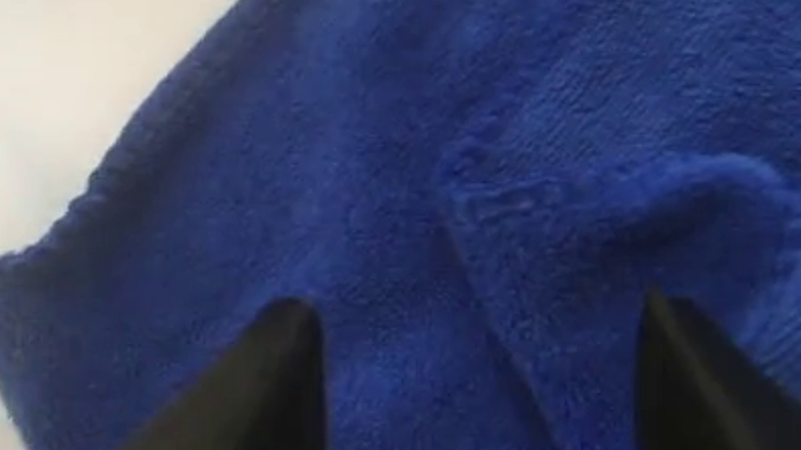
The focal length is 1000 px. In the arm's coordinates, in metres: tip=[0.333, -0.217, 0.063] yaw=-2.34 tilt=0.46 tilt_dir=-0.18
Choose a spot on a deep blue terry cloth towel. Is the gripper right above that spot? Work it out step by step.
Deep blue terry cloth towel: pixel (718, 5)
Where the gripper would land: (547, 303)
Gap right in the picture ≈ 0.027 m
Gap up in the picture ≈ 0.048 m
Picture right, in the arm's axes = (cos(yaw), sin(yaw)) = (cos(-2.34), sin(-2.34)) = (-0.696, -0.718)
Picture up, in the arm's axes = (-sin(yaw), cos(yaw)) = (0.718, -0.696)
Move = gap right · picture right + gap up · picture up = 0.027 · (-0.696, -0.718) + 0.048 · (0.718, -0.696) = (0.016, -0.053) m
Goal = tip + move = (0.333, -0.217) + (0.016, -0.053) = (0.349, -0.270) m
Length of the move = √(0.016² + (-0.053)²) = 0.055 m
Lined up (within 0.02 m)? 0.055 ≥ 0.02, so no
